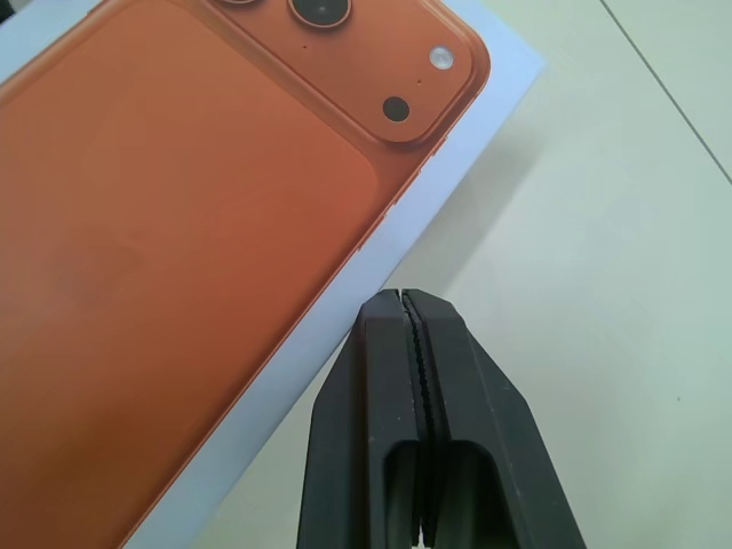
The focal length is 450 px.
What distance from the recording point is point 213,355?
89 mm

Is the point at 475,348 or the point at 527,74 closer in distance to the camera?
the point at 475,348

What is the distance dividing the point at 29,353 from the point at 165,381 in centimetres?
2.7

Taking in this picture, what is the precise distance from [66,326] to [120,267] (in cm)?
1.5

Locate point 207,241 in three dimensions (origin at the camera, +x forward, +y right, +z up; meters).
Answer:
(0.094, -0.032, 0.007)

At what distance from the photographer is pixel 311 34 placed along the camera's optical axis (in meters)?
0.109

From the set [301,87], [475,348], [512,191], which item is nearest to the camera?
[475,348]

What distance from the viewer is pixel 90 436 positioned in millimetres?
83

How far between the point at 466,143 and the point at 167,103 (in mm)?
70

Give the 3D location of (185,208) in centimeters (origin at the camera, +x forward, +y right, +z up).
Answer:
(9.4, -3.6, 1.4)

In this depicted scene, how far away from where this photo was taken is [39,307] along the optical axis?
8.8 centimetres

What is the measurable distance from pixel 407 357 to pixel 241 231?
1.82 inches

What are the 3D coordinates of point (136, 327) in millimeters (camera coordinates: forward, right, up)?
(88, -44, -11)

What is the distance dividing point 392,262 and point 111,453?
6.7 centimetres

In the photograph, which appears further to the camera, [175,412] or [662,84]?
[662,84]

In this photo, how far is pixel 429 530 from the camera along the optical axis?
0.065m

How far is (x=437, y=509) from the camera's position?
0.063 m

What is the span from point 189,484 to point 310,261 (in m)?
0.049

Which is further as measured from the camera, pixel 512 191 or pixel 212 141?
pixel 512 191

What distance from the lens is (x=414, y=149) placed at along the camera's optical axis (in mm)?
107

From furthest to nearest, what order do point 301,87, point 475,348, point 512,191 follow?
point 512,191 → point 301,87 → point 475,348

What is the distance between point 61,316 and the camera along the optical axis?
88 mm

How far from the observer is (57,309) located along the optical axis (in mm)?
88
